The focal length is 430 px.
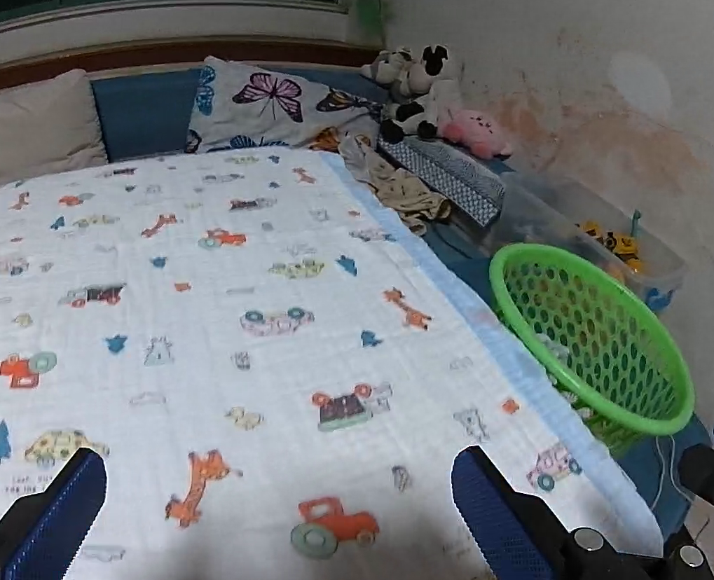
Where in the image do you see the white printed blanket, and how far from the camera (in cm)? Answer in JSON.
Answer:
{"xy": [151, 302], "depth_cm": 30.6}

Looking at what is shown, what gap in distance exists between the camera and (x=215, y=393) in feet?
0.817

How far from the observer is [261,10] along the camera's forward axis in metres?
1.702

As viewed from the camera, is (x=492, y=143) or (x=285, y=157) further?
(x=492, y=143)

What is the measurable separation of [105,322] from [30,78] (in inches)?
56.59

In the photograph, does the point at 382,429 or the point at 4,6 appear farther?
the point at 4,6

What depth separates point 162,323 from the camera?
0.947ft

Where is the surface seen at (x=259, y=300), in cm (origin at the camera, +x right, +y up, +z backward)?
(-7.6, -0.8, -33.0)

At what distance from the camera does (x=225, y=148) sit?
1155mm

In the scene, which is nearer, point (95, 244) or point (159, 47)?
point (95, 244)

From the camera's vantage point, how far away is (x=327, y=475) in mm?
219

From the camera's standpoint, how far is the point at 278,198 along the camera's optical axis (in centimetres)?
49.2

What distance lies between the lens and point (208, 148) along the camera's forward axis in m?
1.149

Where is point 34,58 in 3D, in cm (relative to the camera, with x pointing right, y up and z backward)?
(-120.3, 98.1, -117.5)

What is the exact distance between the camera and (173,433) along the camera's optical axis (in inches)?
8.59

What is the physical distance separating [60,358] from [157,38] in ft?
6.105

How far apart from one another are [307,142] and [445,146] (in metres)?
0.418

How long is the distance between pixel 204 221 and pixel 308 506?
1.032 ft
